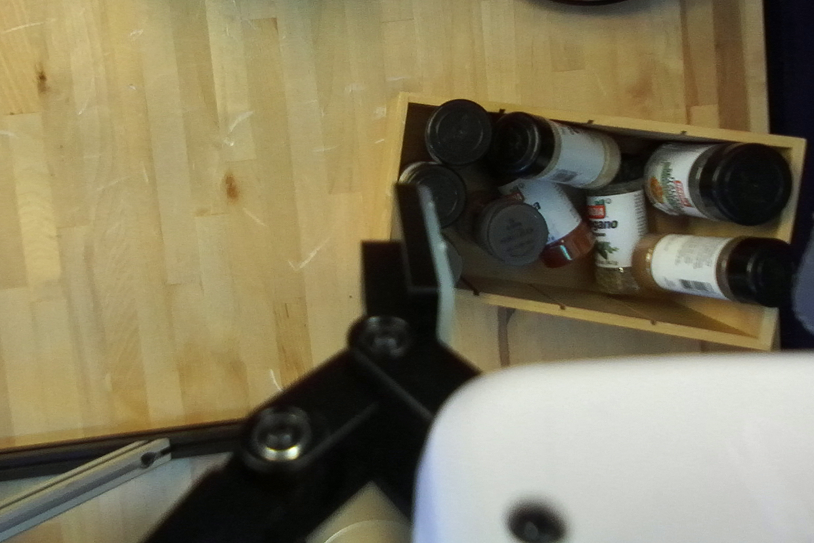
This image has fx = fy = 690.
The longest side of the black-capped jar near (x=713, y=181) is approximately 10.0 centimetres.
To fit around the black-capped jar near (x=713, y=181), the fingers should spread 5.2 centimetres.
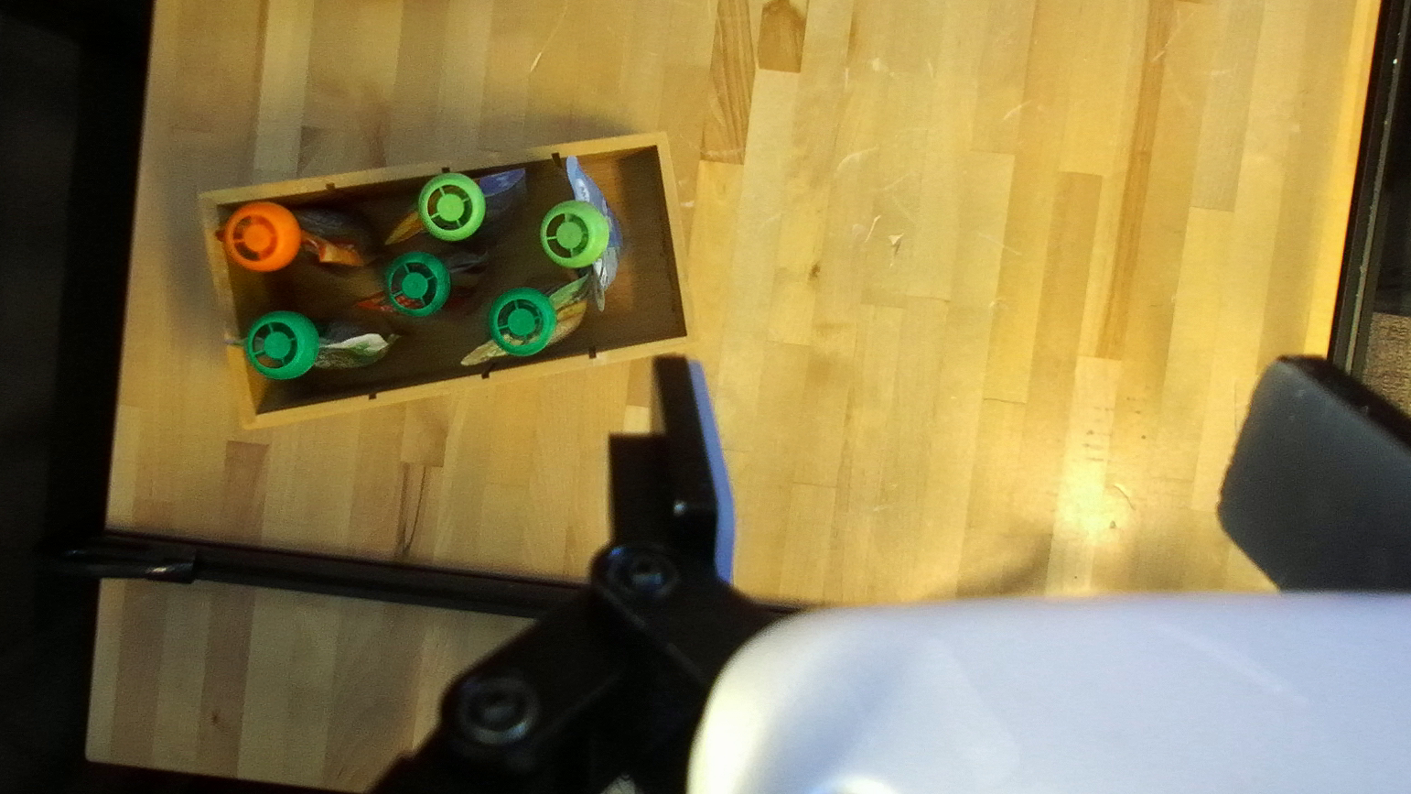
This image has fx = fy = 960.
To fit around the orange cap near (x=263, y=235), the fingers should spread 3.6 centimetres.
